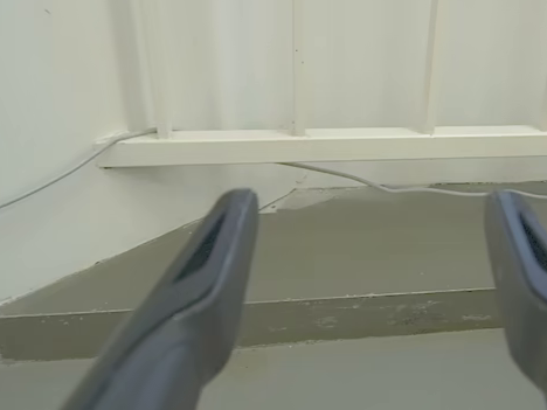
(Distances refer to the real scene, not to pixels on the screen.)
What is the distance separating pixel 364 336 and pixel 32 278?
44.4cm

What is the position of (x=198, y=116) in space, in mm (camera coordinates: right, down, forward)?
(-113, -136, 871)

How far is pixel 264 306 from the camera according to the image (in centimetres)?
75.3

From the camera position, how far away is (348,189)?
101.9 cm

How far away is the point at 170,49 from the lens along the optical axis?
2.617ft

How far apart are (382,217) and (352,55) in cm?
27.8

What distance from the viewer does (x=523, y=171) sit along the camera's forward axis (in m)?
0.998

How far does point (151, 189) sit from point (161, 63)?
200mm

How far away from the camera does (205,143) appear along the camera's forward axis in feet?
2.568

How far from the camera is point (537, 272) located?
0.252 ft

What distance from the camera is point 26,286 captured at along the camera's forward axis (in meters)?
0.778

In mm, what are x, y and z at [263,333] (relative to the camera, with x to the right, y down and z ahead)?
(-12, 170, 771)

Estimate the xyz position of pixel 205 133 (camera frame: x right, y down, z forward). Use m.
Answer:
(-0.094, -0.101, 0.806)

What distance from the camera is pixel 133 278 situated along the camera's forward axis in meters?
0.813

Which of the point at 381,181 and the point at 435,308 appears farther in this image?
the point at 381,181

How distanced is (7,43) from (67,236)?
263 millimetres

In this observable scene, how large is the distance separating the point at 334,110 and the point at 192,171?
26.9 centimetres

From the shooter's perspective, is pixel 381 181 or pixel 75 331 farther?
pixel 381 181

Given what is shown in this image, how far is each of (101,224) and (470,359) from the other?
53.9cm

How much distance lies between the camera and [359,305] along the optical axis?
75.6 cm
